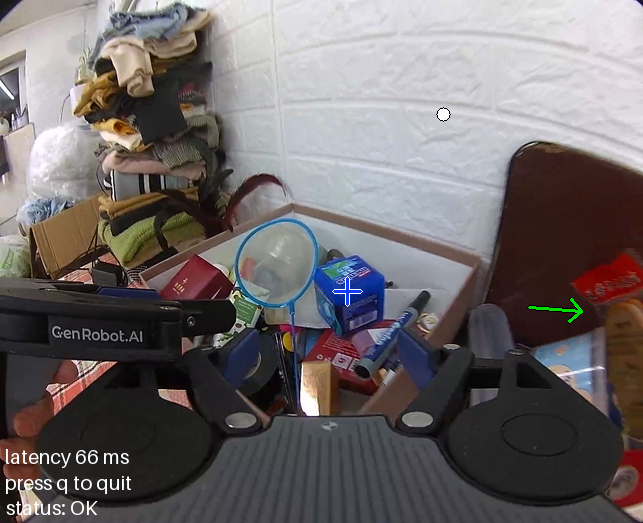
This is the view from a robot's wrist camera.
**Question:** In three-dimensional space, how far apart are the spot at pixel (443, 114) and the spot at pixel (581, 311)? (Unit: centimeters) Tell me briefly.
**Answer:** Looks like 24.0 centimeters.

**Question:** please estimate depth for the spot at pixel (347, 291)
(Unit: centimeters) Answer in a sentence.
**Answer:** I'd say 26.4 centimeters.

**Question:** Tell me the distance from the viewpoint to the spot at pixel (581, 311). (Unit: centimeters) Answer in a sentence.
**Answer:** Its depth is about 21.5 centimeters.

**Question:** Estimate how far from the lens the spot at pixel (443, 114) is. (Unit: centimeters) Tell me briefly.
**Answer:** Somewhere near 25.8 centimeters.

